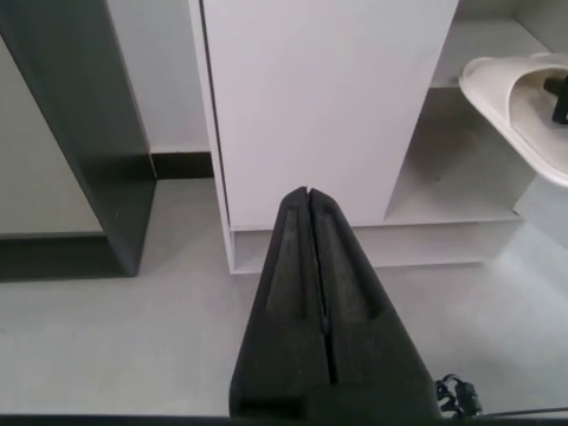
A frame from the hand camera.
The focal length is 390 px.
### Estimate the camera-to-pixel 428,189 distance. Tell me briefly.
From where the picture was taken, pixel 428,189 is about 0.594 metres away.

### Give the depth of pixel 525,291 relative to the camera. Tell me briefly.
From the viewpoint of this photo, pixel 525,291 is 0.634 metres away.

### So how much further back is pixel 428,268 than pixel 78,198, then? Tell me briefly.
The difference in camera distance, pixel 428,268 minus pixel 78,198, is 0.189 metres.

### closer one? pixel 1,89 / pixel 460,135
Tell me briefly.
From the camera's viewpoint, the closer of pixel 1,89 and pixel 460,135 is pixel 1,89.

